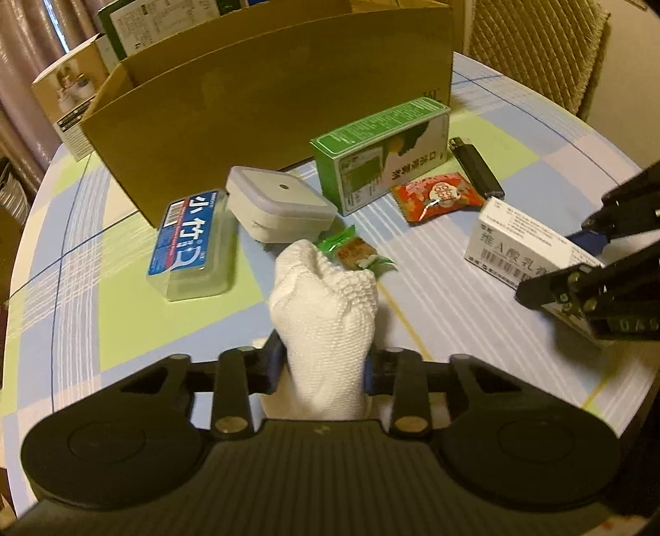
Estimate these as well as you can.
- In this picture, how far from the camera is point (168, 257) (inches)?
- 7.7in.
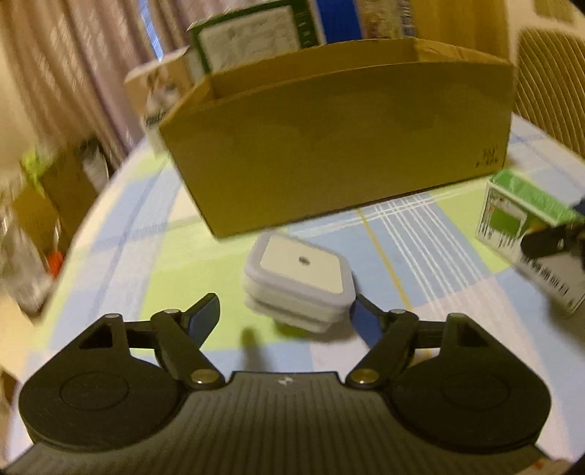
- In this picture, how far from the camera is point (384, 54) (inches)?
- 13.0in.
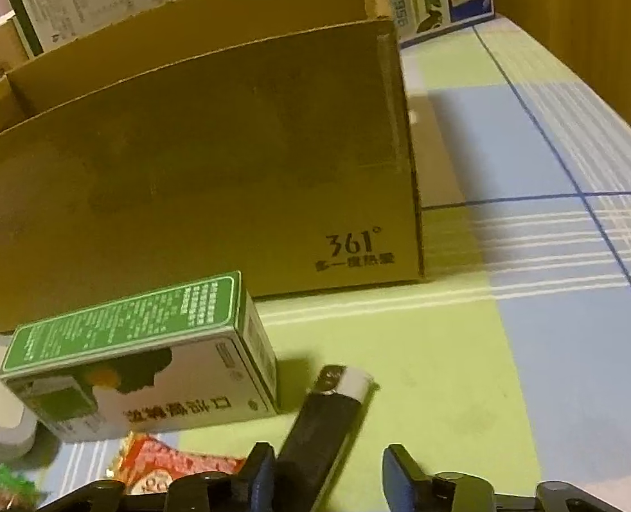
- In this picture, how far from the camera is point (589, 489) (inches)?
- 5.5in.
